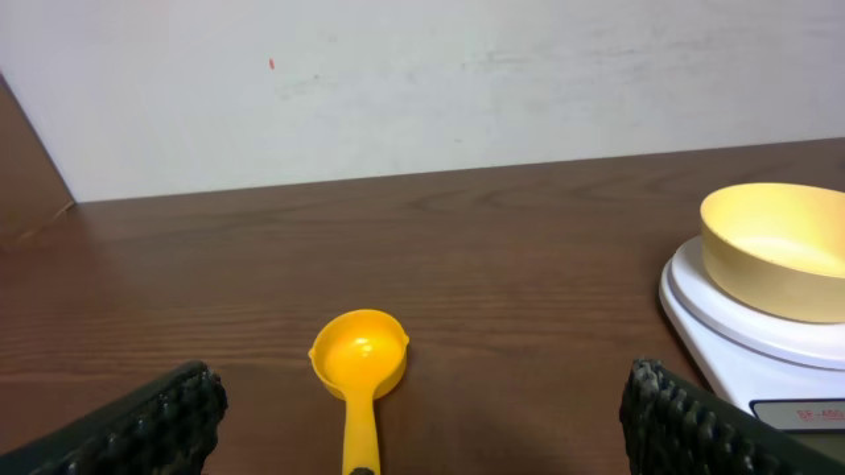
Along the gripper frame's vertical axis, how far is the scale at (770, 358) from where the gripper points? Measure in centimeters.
10.6cm down

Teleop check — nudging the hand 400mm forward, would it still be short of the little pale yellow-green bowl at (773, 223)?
no

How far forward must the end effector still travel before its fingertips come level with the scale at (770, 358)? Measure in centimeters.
around 12.9cm

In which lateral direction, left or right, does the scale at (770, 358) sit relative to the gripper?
right

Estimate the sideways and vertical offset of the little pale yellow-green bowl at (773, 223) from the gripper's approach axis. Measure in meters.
0.260m right, 0.058m down

